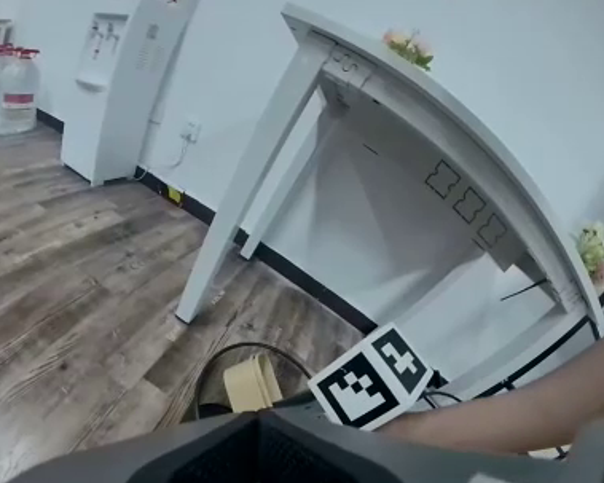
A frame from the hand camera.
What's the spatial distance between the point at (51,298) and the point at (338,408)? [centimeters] approx. 72.3 centimeters
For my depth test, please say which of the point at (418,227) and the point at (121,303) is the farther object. the point at (418,227)
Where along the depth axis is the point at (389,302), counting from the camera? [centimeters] approx. 110.0 centimeters
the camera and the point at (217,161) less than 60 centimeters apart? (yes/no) no
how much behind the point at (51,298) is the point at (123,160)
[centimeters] approx. 57.8 centimeters
